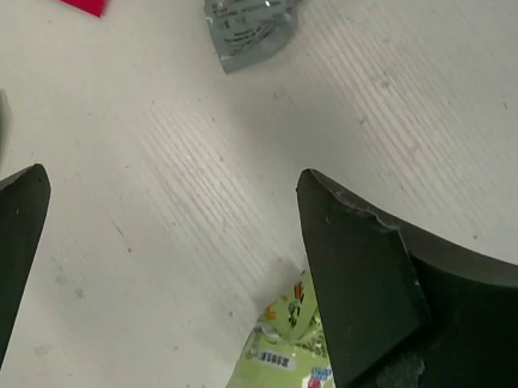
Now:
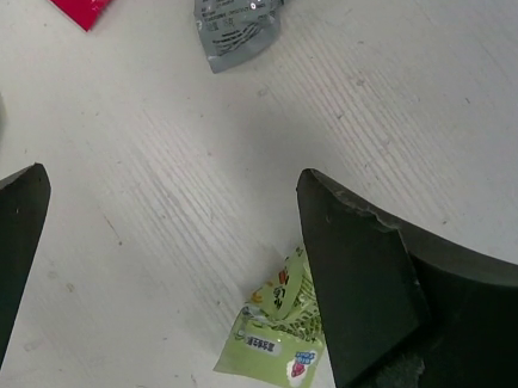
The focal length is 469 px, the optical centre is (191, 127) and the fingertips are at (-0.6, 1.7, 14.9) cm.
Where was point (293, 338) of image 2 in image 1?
[308, 353]
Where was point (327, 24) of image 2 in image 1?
[349, 20]
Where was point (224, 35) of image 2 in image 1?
[237, 34]
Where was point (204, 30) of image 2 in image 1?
[215, 28]
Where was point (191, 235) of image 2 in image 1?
[203, 244]
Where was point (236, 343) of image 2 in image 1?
[248, 362]
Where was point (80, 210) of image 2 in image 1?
[88, 215]
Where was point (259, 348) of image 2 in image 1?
[273, 363]
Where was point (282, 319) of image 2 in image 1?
[297, 339]
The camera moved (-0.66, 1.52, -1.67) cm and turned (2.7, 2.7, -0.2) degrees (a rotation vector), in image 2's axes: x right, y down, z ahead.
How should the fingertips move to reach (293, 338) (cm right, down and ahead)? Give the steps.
Match in image 1: (308, 353)
Lens distortion: small
Without the rotation = (308, 353) rotated by (-2.7, -2.7, 0.2) degrees = (286, 379)
Parallax in y = 379 - 338 = 41 px
Pixels from centre = 379 - 127 = 252 px
Depth = (focal length * move down - pixels from centre * move ahead) / parallax = (469 * 1.52 - 252 * (-1.67)) / 41 = (712.88 - (-420.84)) / 41 = 1133.72 / 41 = 27.7 cm
Right of the camera = (x - centre x) * depth / focal length = (293 - 191) * 27.7 / 469 = 6.0 cm
Down from the camera = (y - centre y) * depth / focal length = (338 - 127) * 27.7 / 469 = 12.5 cm
Offset = (right, down, depth) - fingertips = (6.0, 12.5, 27.7) - (-0.6, 1.7, 14.9) = (6.6, 10.8, 12.8) cm
Between the fingers? no
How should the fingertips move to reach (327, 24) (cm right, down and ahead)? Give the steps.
Match in image 1: (349, 20)
Lens distortion: small
Without the rotation = (349, 20) rotated by (-2.7, -2.7, 0.2) degrees = (324, 45)
Parallax in y = 45 - 24 = 21 px
Pixels from centre = 45 - 127 = -82 px
Depth = (focal length * move down - pixels from centre * move ahead) / parallax = (469 * 1.52 - (-82) * (-1.67)) / 21 = (712.88 - 136.94) / 21 = 575.94 / 21 = 27.4 cm
Right of the camera = (x - centre x) * depth / focal length = (327 - 191) * 27.4 / 469 = 7.9 cm
Down from the camera = (y - centre y) * depth / focal length = (24 - 127) * 27.4 / 469 = -6.0 cm
Offset = (right, down, depth) - fingertips = (7.9, -6.0, 27.4) - (-0.6, 1.7, 14.9) = (8.5, -7.7, 12.5) cm
Between the fingers? no
